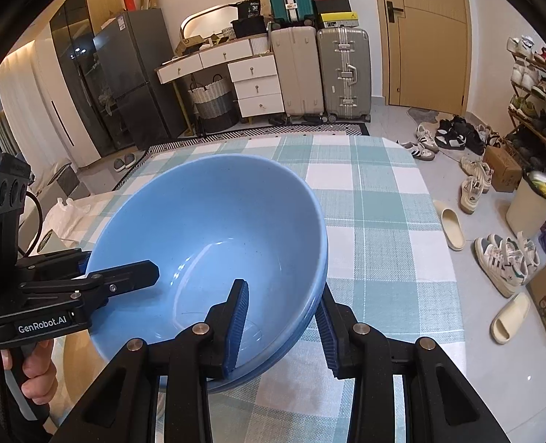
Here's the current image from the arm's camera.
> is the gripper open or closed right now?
open, around the bowl's rim
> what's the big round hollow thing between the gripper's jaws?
it's a large bowl tipped on its side.
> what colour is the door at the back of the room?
the door is a light wood brown.
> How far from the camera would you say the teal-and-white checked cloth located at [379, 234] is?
26.2 centimetres
